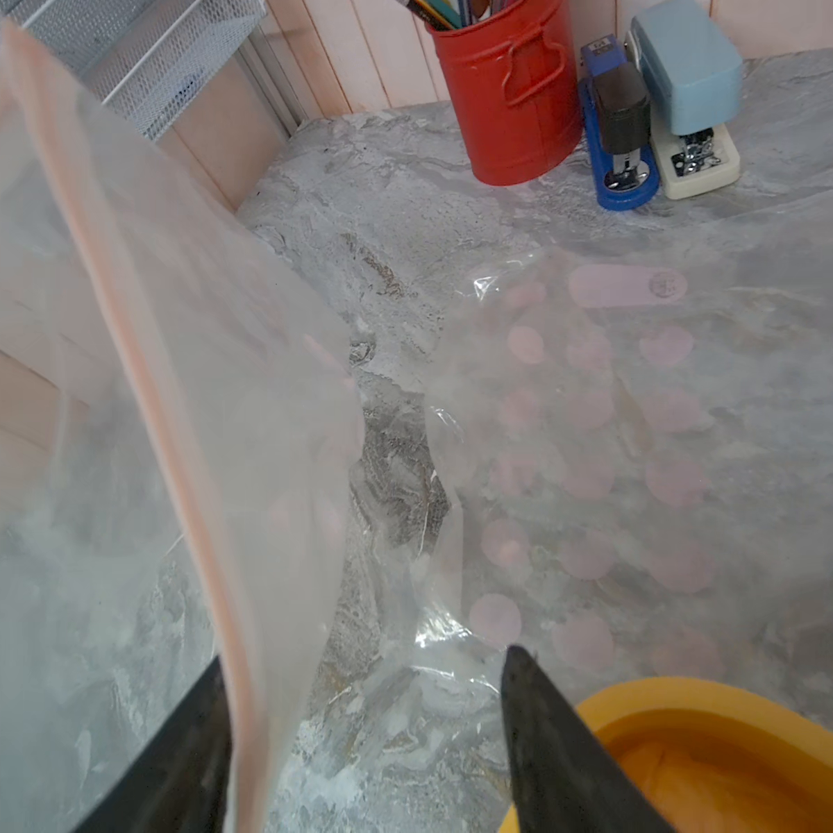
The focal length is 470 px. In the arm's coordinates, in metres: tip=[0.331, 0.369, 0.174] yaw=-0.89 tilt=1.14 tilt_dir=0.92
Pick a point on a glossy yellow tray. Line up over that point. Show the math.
Glossy yellow tray: at (717, 753)
Going straight down, the gripper lands at: (535, 726)
Error right in the image ~ 0.063 m
Error up in the image ~ -0.010 m
Image right, in the arm's axes = (cos(yaw), sin(yaw)) = (cos(-0.89), sin(-0.89)) = (0.629, -0.777)
Image up, in the arm's axes = (-sin(yaw), cos(yaw)) = (0.777, 0.629)
Move = error right * image right + error up * image up = 0.063 * (0.629, -0.777) + (-0.010) * (0.777, 0.629) = (0.032, -0.055) m
Target = tip + move = (0.331, 0.369) + (0.032, -0.055) = (0.363, 0.314) m
Length of the move = sqrt(0.032**2 + (-0.055)**2) = 0.064 m
Lined up to begin with (within 0.02 m)? 0.064 >= 0.02, so no
